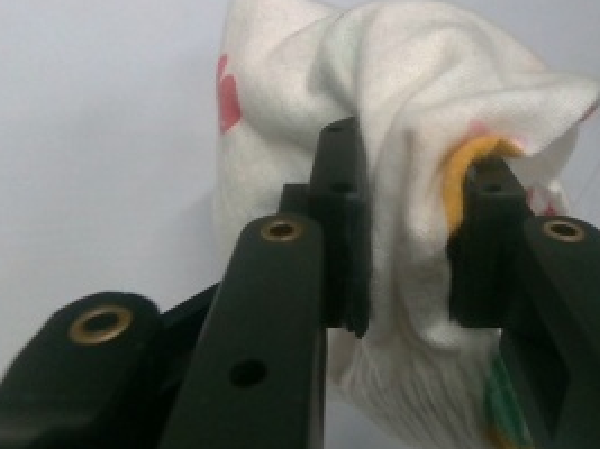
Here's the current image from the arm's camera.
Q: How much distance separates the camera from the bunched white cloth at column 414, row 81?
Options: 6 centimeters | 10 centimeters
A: 10 centimeters
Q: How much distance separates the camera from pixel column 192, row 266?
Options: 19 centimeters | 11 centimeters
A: 19 centimeters
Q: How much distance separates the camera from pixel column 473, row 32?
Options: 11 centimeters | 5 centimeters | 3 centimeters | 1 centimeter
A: 11 centimeters
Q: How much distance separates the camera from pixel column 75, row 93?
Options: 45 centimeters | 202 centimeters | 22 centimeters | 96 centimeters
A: 22 centimeters
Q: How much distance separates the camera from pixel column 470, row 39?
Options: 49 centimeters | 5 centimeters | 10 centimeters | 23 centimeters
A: 10 centimeters
